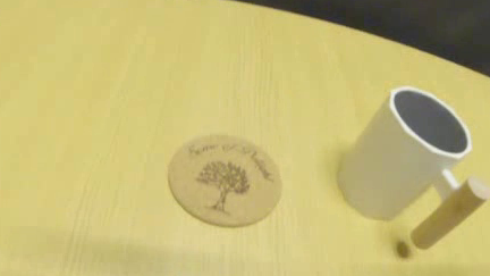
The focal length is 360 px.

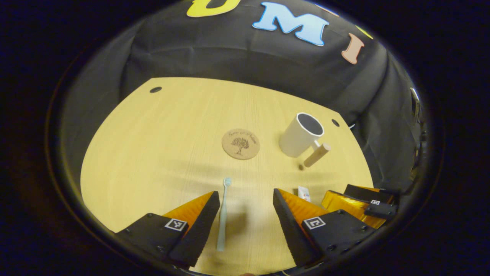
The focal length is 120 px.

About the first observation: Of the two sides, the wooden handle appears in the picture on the right.
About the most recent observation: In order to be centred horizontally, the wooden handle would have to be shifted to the left.
